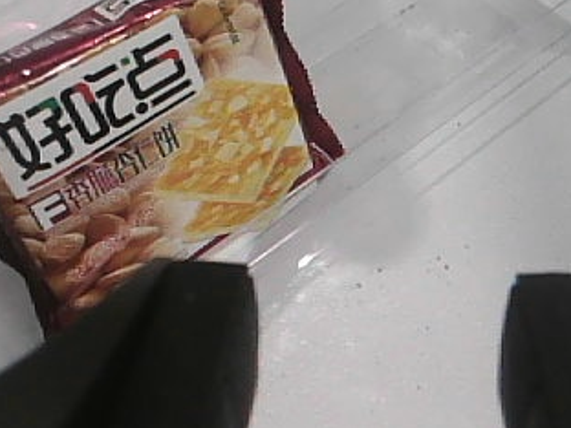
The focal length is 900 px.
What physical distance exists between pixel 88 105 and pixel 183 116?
39 mm

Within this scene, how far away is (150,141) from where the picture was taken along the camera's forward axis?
1.142 ft

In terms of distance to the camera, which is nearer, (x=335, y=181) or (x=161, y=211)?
(x=161, y=211)

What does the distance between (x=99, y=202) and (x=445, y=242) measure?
0.515 feet

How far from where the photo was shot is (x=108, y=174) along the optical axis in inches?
13.55

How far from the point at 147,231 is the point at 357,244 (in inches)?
3.92

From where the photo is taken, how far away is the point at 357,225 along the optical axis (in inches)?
16.54

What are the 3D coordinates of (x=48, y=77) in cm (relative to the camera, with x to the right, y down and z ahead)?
(-8.1, -4.7, 31.6)

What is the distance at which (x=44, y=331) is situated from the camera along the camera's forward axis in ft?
1.224

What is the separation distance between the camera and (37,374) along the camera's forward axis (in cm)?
9.1

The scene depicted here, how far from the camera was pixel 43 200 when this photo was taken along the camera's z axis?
1.097 ft

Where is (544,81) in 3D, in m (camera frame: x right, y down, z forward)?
(0.136, -0.069, 0.458)

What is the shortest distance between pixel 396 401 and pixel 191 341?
0.284 metres

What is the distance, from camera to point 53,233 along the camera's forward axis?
0.344m

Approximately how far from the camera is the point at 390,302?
398 mm

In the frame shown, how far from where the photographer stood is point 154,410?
0.091 m

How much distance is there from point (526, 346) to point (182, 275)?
0.142 feet

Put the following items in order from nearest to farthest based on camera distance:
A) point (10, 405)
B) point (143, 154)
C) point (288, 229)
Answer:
point (10, 405) → point (143, 154) → point (288, 229)

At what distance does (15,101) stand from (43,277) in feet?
0.239

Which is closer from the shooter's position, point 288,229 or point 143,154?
point 143,154

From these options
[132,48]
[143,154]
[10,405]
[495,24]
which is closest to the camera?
[10,405]

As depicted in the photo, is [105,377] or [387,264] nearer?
[105,377]

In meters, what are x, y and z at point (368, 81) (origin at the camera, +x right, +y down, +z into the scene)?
(0.043, -0.070, 0.467)
